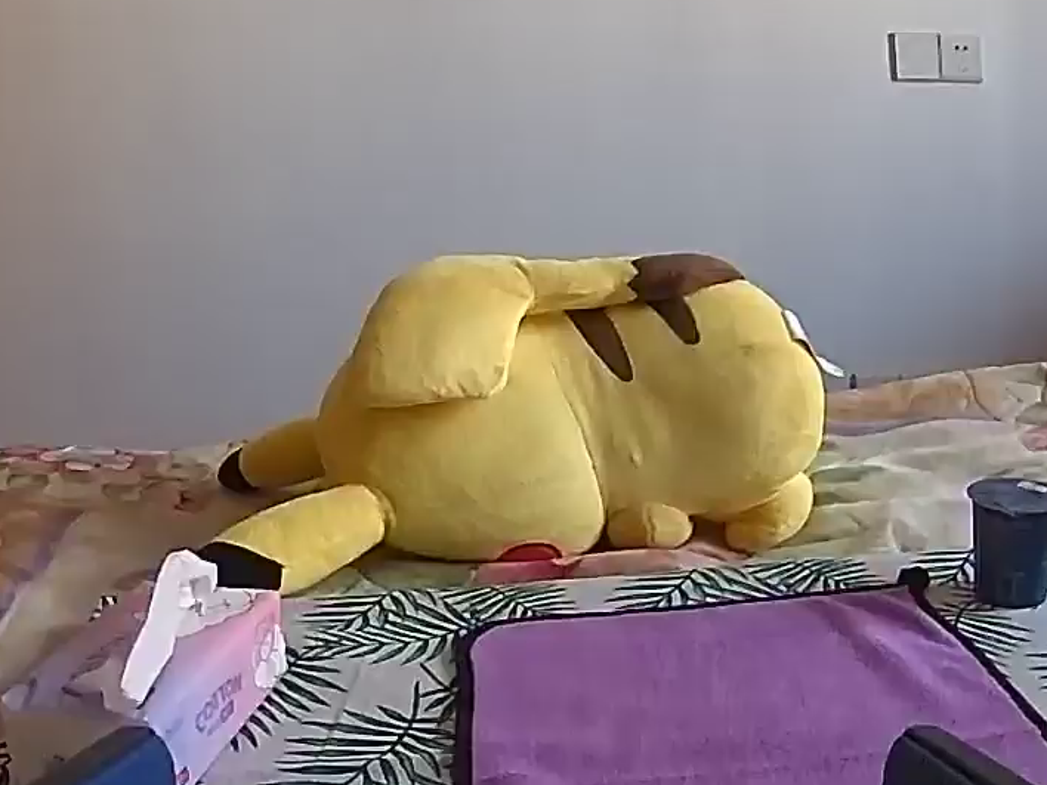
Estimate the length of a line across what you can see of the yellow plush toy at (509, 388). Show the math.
Real size: about 21.3 cm
Edge pixels: (498, 257), (523, 545)
Apparent size = sqrt((523 - 498)^2 + (545 - 257)^2) = 289 px
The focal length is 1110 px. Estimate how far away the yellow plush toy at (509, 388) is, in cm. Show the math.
Distance = focal length * real size / apparent size = 1110 * 21.3 / 289 = 81.8 cm
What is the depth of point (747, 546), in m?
0.828
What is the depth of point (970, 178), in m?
1.753
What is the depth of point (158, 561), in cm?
82.6
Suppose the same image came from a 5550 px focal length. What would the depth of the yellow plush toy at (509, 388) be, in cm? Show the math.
Distance = focal length * real size / apparent size = 5550 * 21.3 / 289 = 409.0 cm
